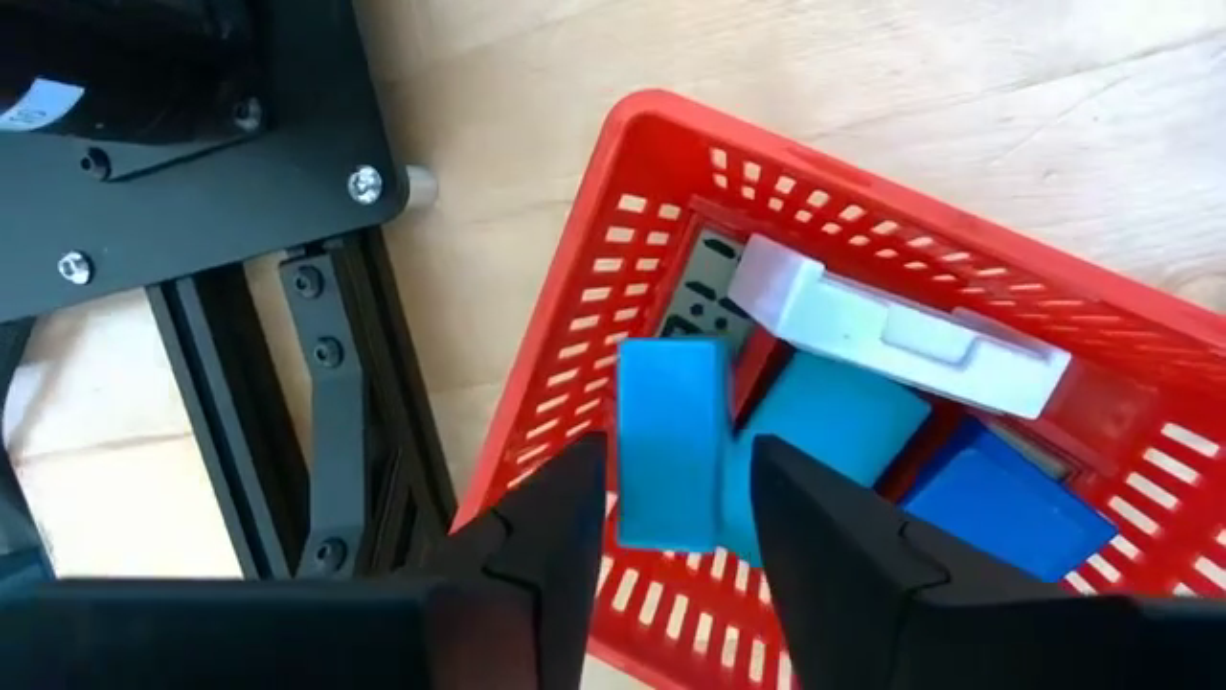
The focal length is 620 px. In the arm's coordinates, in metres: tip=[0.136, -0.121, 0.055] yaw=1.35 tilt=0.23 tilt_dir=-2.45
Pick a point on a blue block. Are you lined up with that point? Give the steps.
Blue block: pixel (669, 451)
Spot straight below the gripper: (676, 459)
Error right in the picture ≈ 0.000 m
Error up in the picture ≈ 0.004 m
Picture right, in the arm's axes = (cos(yaw), sin(yaw)) = (cos(1.35), sin(1.35)) = (0.219, 0.976)
Picture up, in the arm's axes = (-sin(yaw), cos(yaw)) = (-0.976, 0.219)
Move = error right × picture right + error up × picture up = 0.000 × (0.219, 0.976) + 0.004 × (-0.976, 0.219) = (-0.004, 0.001) m
Goal = tip + move = (0.136, -0.121) + (-0.004, 0.001) = (0.132, -0.120) m
Length of the move = √((-0.004)² + 0.001²) = 0.004 m
Lined up (within 0.02 m)? 0.004 < 0.02, so yes
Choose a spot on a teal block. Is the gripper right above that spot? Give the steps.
Teal block: pixel (832, 422)
Spot straight below the gripper: (676, 459)
Error right in the picture ≈ 0.033 m
Error up in the picture ≈ -0.004 m
Picture right, in the arm's axes = (cos(yaw), sin(yaw)) = (cos(1.35), sin(1.35)) = (0.219, 0.976)
Picture up, in the arm's axes = (-sin(yaw), cos(yaw)) = (-0.976, 0.219)
Move = error right × picture right + error up × picture up = 0.033 × (0.219, 0.976) + (-0.004) × (-0.976, 0.219) = (0.011, 0.031) m
Goal = tip + move = (0.136, -0.121) + (0.011, 0.031) = (0.147, -0.090) m
Length of the move = √(0.011² + 0.031²) = 0.033 m
Lined up (within 0.02 m)? 0.033 ≥ 0.02, so no
